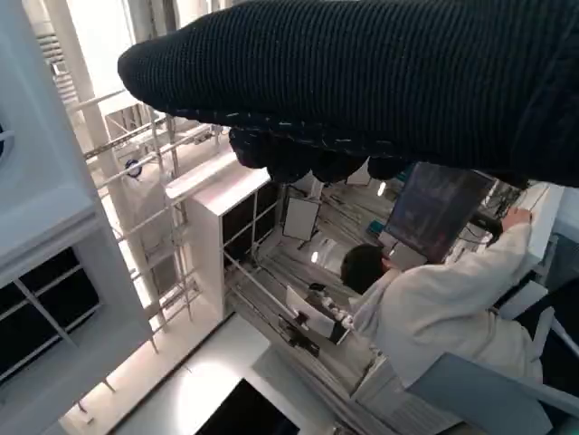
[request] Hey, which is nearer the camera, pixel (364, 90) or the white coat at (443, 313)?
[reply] pixel (364, 90)
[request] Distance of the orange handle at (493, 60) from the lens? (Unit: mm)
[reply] I don't see any orange handle in this image.
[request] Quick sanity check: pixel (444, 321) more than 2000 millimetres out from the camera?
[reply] no
